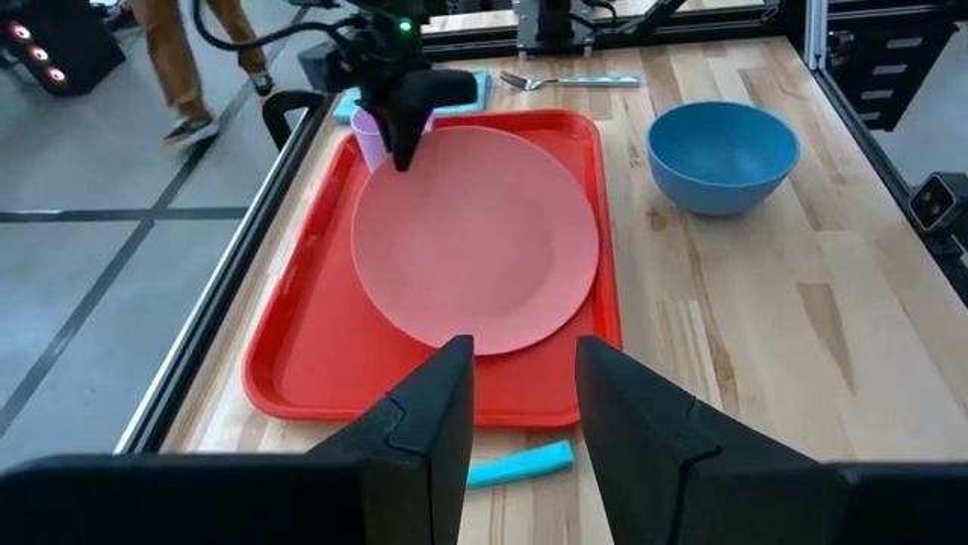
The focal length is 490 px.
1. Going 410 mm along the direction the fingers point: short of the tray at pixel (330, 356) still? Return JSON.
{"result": false}
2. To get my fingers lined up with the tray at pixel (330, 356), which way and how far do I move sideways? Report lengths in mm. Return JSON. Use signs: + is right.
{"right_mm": -164}
